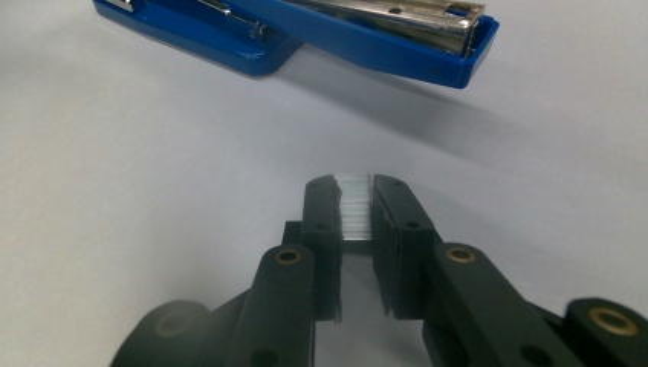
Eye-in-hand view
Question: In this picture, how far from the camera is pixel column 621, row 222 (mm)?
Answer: 106mm.

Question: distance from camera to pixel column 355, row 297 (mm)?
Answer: 103mm.

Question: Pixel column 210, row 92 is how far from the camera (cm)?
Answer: 15.2cm.

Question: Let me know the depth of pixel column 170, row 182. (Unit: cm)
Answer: 13.0cm.

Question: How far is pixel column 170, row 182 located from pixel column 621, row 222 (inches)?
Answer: 6.2in.

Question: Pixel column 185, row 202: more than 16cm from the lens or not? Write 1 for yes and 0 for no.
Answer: 0

